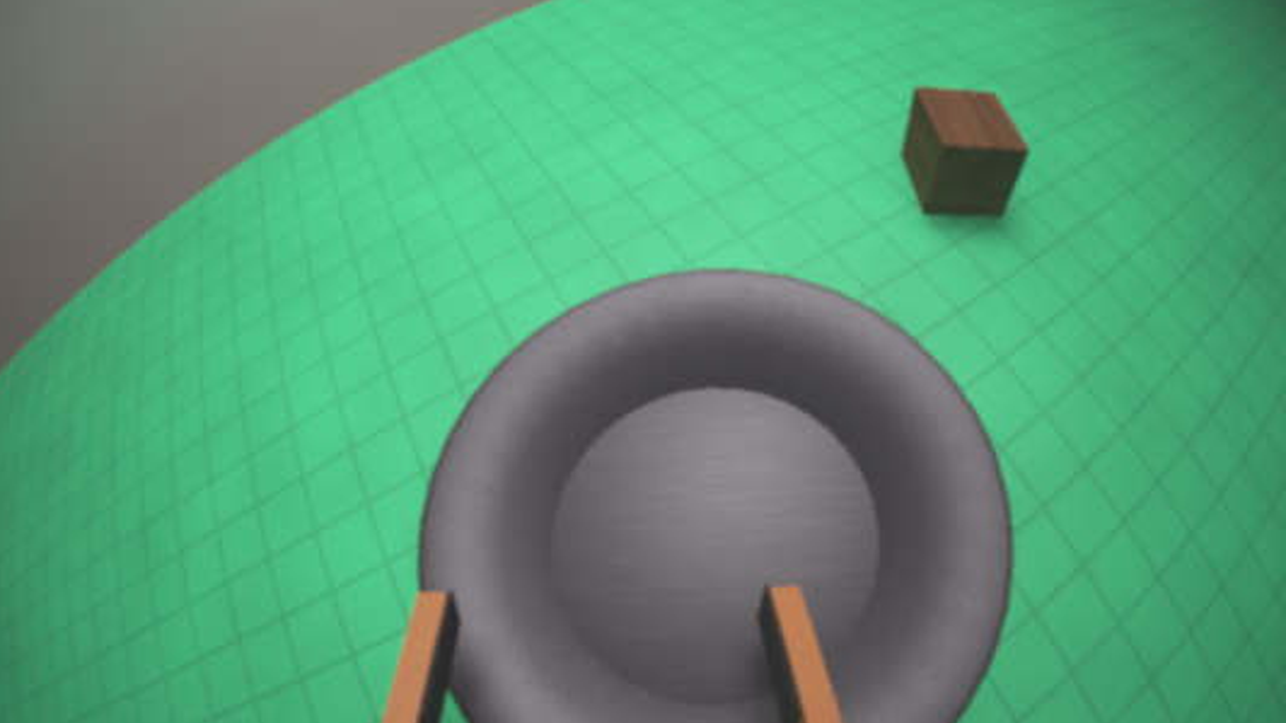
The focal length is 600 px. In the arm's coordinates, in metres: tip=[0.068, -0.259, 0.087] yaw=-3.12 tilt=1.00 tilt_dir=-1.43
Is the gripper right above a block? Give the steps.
Block: at (963, 153)
Where the gripper would land if lowered straight down: (627, 621)
Error right in the image ≈ 0.132 m
Error up in the image ≈ 0.141 m
Image right, in the arm's axes = (cos(yaw), sin(yaw)) = (cos(-3.12), sin(-3.12)) = (-1.000, -0.022)
Image up, in the arm's axes = (-sin(yaw), cos(yaw)) = (0.022, -1.000)
Move = error right × image right + error up × image up = 0.132 × (-1.000, -0.022) + 0.141 × (0.022, -1.000) = (-0.129, -0.144) m
Target = tip + move = (0.068, -0.259) + (-0.129, -0.144) = (-0.061, -0.403) m
Length of the move = √((-0.129)² + (-0.144)²) = 0.193 m
Lined up (within 0.02 m)? 0.193 ≥ 0.02, so no
